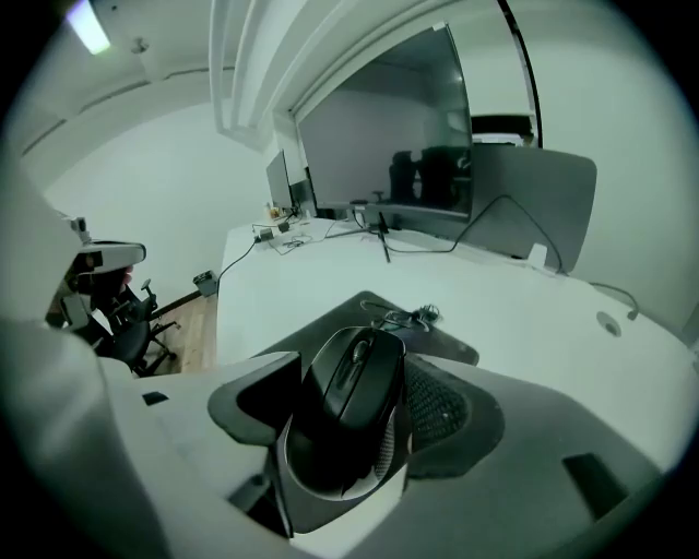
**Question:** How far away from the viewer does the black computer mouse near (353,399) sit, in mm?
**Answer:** Looks like 90 millimetres.

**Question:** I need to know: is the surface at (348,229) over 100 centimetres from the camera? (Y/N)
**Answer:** N.

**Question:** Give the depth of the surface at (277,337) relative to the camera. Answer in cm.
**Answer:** Close to 23.8 centimetres.

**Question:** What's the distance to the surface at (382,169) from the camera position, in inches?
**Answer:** Maybe 13.8 inches.

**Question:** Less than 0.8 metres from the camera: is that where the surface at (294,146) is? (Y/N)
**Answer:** N.

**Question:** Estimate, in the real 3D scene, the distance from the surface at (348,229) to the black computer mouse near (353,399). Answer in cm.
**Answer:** That's roughly 65.2 centimetres.

